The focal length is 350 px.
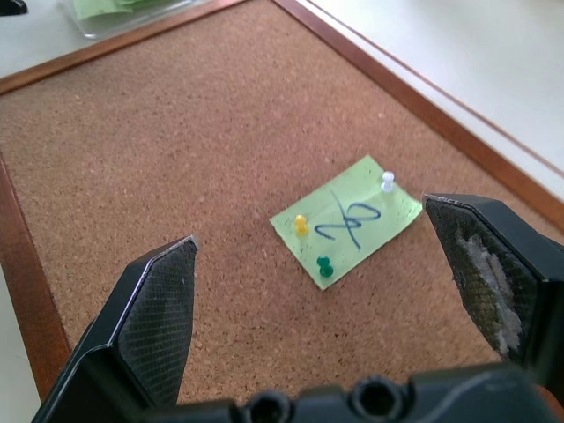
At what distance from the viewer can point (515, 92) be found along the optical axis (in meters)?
0.29

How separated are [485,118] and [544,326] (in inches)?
10.34

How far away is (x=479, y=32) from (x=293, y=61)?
0.20m

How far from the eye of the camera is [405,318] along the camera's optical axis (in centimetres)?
18.0

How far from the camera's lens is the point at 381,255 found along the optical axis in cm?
19.9

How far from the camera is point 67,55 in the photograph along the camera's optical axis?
0.29 meters

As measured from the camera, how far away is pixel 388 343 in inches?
6.85

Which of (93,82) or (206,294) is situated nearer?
(206,294)

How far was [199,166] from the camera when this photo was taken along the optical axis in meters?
0.23

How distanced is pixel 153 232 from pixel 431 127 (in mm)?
203

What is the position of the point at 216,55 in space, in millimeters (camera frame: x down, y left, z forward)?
(-130, 52, 291)

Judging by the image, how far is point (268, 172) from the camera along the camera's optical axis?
229 millimetres

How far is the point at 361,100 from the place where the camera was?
26.4 cm

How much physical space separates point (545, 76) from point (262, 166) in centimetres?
27.3

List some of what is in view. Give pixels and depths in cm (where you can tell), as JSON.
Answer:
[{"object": "clear box", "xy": [98, 22]}, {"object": "green note", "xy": [348, 220], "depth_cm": 20.9}]

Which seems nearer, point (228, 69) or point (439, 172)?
point (439, 172)

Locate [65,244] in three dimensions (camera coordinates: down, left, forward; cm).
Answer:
(2.0, 12.8, 20.6)

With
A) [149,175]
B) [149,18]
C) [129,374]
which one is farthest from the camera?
[149,18]
